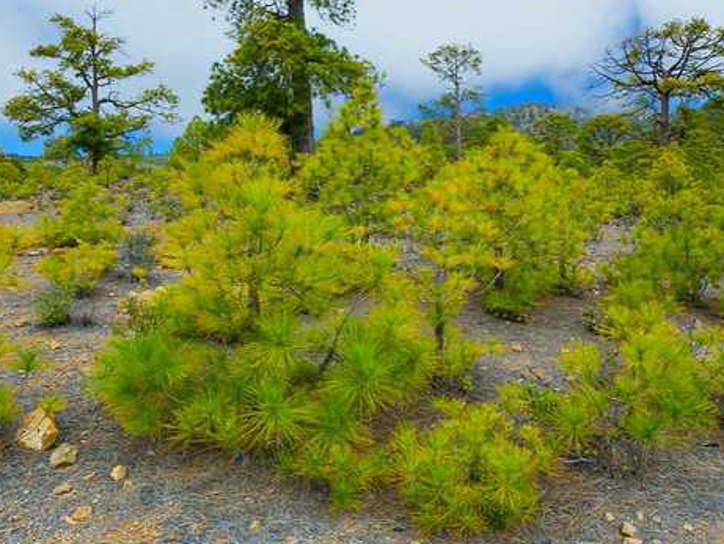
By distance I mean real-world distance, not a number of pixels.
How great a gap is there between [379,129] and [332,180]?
60cm

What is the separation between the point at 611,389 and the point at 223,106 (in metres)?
8.31

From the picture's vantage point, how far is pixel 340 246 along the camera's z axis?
2647 millimetres

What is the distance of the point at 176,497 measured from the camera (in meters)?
2.43

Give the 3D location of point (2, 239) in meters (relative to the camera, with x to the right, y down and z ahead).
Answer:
(-1.94, -0.18, 2.85)

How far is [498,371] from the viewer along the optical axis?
3.77 m

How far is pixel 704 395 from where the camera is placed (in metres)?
2.80

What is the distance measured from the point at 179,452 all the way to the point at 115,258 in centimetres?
353

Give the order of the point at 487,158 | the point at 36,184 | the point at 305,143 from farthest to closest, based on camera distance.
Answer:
the point at 36,184
the point at 305,143
the point at 487,158

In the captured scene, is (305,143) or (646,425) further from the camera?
(305,143)

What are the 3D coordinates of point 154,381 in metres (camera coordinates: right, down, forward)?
(-0.99, 0.52, 2.48)

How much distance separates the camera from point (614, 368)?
3.02 metres

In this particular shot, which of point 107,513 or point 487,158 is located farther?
point 487,158

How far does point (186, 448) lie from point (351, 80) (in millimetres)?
8102

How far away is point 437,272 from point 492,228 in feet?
2.07

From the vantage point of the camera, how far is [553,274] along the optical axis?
5262 mm

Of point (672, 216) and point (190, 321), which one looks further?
point (672, 216)

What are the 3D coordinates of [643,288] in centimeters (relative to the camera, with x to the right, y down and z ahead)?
(266, 16, 458)

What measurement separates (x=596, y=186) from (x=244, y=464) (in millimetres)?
5447

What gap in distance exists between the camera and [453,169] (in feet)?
13.7

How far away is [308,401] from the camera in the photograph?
2.46m

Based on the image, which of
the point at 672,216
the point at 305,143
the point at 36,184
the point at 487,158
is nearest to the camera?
the point at 487,158

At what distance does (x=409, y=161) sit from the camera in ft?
14.8
